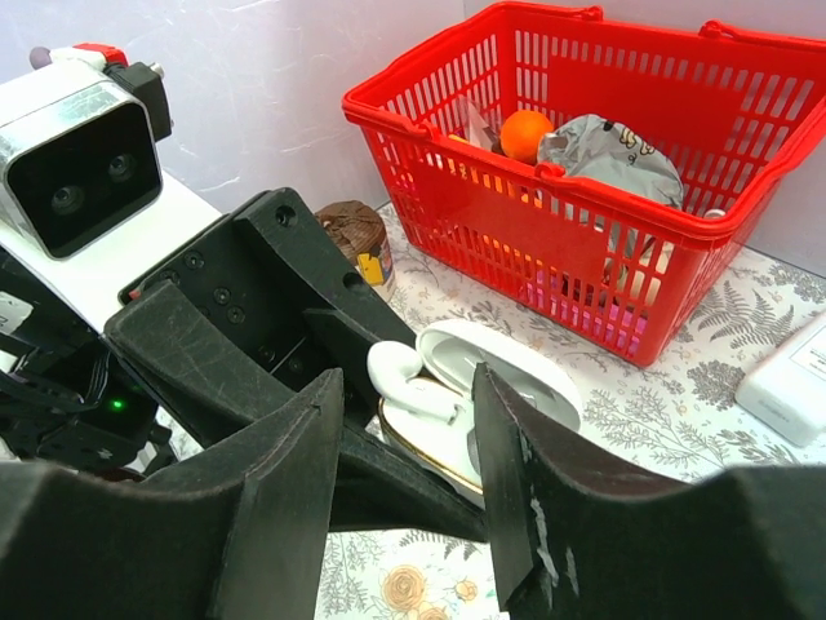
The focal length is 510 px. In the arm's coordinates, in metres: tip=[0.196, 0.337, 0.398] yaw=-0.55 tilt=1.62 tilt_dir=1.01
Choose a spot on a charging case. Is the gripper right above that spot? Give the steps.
Charging case: pixel (452, 345)
Spot straight below the gripper: (411, 389)
Gap right in the image ≈ 0.014 m
Gap up in the image ≈ 0.008 m
Image right, in the arm's axes = (cos(yaw), sin(yaw)) = (cos(-0.55), sin(-0.55)) = (0.853, -0.523)
Image up, in the arm's axes = (-sin(yaw), cos(yaw)) = (0.523, 0.853)
Move = gap right × image right + gap up × image up = 0.014 × (0.853, -0.523) + 0.008 × (0.523, 0.853) = (0.016, 0.000) m
Target = tip + move = (0.196, 0.337) + (0.016, 0.000) = (0.212, 0.337) m
Length of the move = √(0.016² + 0.000²) = 0.016 m
Lined up (within 0.02 m)? 0.016 < 0.02, so yes
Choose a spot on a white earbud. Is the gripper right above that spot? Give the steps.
White earbud: pixel (394, 362)
Spot straight below the gripper: (411, 389)
Gap right in the image ≈ -0.004 m
Gap up in the image ≈ 0.009 m
Image right, in the arm's axes = (cos(yaw), sin(yaw)) = (cos(-0.55), sin(-0.55)) = (0.853, -0.523)
Image up, in the arm's axes = (-sin(yaw), cos(yaw)) = (0.523, 0.853)
Move = gap right × image right + gap up × image up = -0.004 × (0.853, -0.523) + 0.009 × (0.523, 0.853) = (0.001, 0.010) m
Target = tip + move = (0.196, 0.337) + (0.001, 0.010) = (0.197, 0.347) m
Length of the move = √(0.001² + 0.010²) = 0.010 m
Lined up (within 0.02 m)? 0.010 < 0.02, so yes
